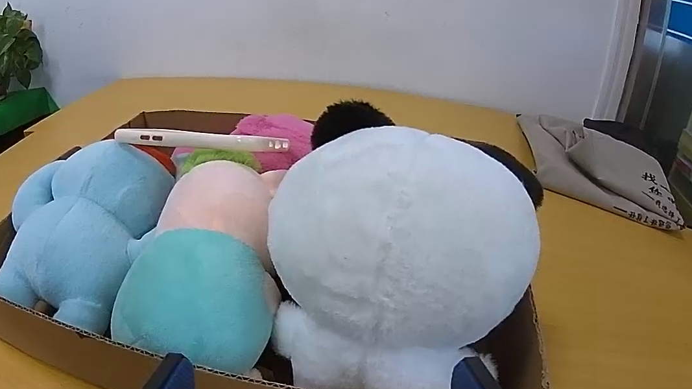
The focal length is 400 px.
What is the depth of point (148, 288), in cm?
20.1
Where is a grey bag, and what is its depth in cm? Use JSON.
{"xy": [584, 165], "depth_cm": 54.9}
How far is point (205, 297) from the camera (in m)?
0.201
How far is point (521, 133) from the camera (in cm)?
74.4
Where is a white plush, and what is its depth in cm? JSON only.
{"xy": [403, 238], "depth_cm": 18.0}
